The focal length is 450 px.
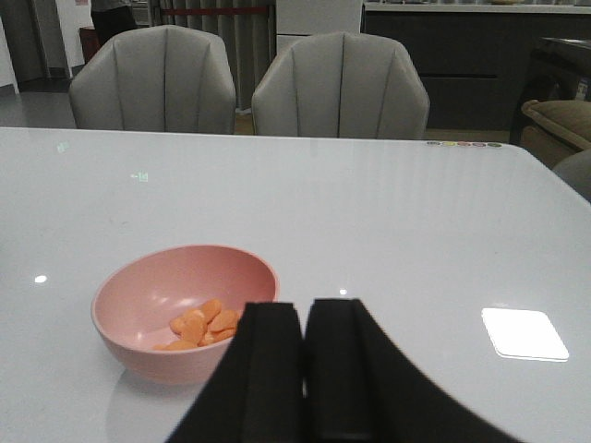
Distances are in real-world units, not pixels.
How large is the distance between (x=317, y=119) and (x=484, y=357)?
103.6cm

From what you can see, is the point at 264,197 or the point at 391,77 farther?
the point at 391,77

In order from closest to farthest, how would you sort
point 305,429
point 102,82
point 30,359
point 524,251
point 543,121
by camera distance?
point 305,429 → point 30,359 → point 524,251 → point 102,82 → point 543,121

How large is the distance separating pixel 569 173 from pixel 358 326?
74.2 cm

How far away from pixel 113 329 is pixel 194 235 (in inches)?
8.07

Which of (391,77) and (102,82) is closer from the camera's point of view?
(391,77)

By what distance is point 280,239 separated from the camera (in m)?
0.531

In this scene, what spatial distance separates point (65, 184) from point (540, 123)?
1.433m

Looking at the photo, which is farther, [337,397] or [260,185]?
[260,185]

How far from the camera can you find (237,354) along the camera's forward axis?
0.093m

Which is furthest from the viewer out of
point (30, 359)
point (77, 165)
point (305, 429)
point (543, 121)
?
point (543, 121)

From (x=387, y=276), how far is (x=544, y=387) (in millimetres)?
167

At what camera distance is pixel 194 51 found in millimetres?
1342

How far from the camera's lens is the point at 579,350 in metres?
0.374

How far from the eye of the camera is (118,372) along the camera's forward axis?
0.345 m

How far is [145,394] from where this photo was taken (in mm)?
326

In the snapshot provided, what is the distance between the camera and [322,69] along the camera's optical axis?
1303mm

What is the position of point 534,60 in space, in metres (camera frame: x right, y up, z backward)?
(1.060, 0.661, -2.015)

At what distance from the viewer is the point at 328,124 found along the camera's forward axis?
4.367ft

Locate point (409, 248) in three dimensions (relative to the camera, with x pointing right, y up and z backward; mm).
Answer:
(133, -43, -517)

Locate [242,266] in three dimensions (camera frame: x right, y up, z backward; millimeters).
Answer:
(-44, -49, -401)

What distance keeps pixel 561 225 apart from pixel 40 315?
59.1 centimetres

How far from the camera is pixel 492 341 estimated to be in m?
0.382
